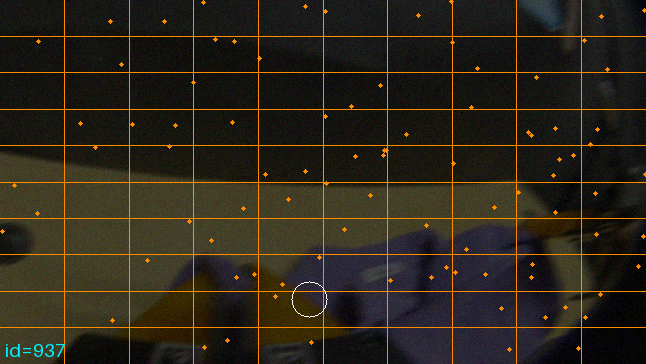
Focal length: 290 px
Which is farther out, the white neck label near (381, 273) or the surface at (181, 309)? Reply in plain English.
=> The farther one is the white neck label near (381, 273).
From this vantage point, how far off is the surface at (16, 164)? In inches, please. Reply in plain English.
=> Roughly 7.4 inches.
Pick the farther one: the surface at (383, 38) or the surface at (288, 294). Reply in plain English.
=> The surface at (383, 38) is more distant.
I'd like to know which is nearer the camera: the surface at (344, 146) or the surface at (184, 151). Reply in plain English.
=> The surface at (184, 151) is closer to the camera.
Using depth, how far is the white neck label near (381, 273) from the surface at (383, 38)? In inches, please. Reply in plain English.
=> Around 11.4 inches.
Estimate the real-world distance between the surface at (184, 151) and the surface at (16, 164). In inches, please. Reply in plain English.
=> ~8.8 inches
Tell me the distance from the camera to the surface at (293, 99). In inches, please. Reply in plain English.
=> It's roughly 11.9 inches from the lens.
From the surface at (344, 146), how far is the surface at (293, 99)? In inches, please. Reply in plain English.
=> ~4.0 inches
